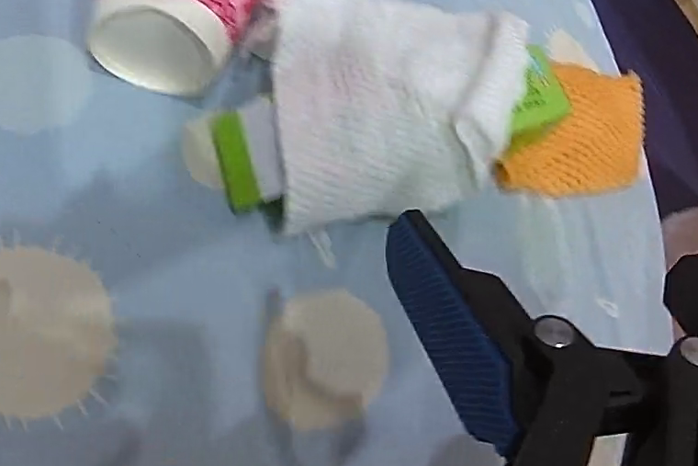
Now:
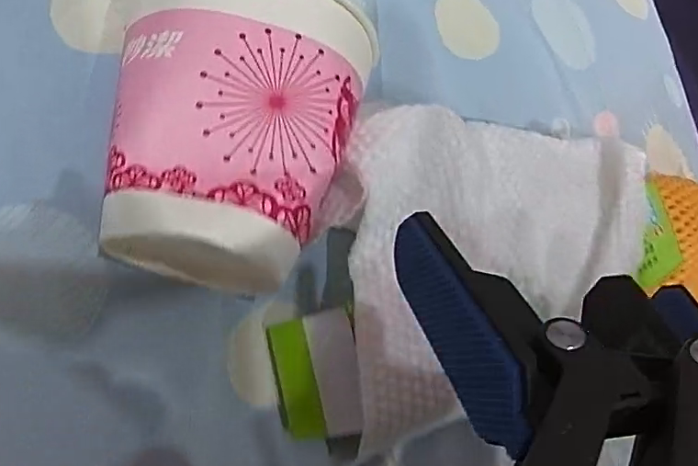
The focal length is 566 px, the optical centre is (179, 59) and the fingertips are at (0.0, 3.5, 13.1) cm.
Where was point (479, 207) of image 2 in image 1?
[373, 41]
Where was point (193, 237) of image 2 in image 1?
[152, 7]
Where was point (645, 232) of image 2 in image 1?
[527, 76]
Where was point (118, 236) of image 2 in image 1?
[102, 18]
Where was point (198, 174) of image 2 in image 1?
out of view
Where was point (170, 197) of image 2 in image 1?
out of view
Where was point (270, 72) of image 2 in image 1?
out of view
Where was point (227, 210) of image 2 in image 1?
out of view
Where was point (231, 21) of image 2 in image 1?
out of view
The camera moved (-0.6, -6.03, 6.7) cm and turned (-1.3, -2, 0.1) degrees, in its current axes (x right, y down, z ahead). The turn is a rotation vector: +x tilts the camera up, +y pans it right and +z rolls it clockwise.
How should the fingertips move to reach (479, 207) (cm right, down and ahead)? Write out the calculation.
In image 1: (373, 41)
Lens distortion: too large to triangulate
Estimated depth: about 15.5 cm
Right of the camera: about 9.4 cm
Down from the camera: about 4.6 cm
From the fingertips = (right, down, depth) - fingertips = (9.4, 4.6, 15.5) - (0.0, 3.5, 13.1) = (9.4, 1.1, 2.4) cm
Between the fingers? no
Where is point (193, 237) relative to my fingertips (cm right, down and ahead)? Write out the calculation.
In image 1: (152, 7)
Lens distortion: small
Without the rotation = (152, 7) rotated by (1.3, 2, -0.1) degrees = (172, -6)
Shift in y = -6 - 237 = -243 px
Pixels from centre = -6 - 59 = -65 px
Depth = (focal length * move down - pixels from centre * move ahead) / shift = (566 * (-6.03) - (-65) * 6.7) / (-243) = (-3412.98 - (-435.5)) / (-243) = -2977.48 / (-243) = 12.3 cm
Right of the camera: about 0.3 cm
Down from the camera: about 4.0 cm
From the fingertips = (right, down, depth) - fingertips = (0.3, 4.0, 12.3) - (0.0, 3.5, 13.1) = (0.3, 0.5, -0.8) cm
Between the fingers? yes
